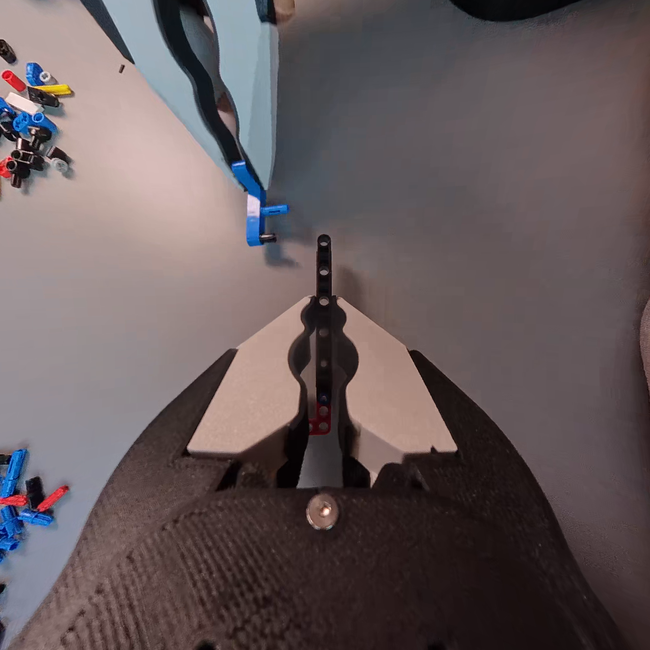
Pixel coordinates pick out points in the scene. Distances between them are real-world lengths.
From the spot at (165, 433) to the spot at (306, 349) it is 0.05m.
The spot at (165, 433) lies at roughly 0.07m from the camera.
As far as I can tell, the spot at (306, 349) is 0.11m from the camera.
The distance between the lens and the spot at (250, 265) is 0.17m.
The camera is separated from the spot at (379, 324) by 0.16m.
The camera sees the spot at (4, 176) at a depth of 0.18m.
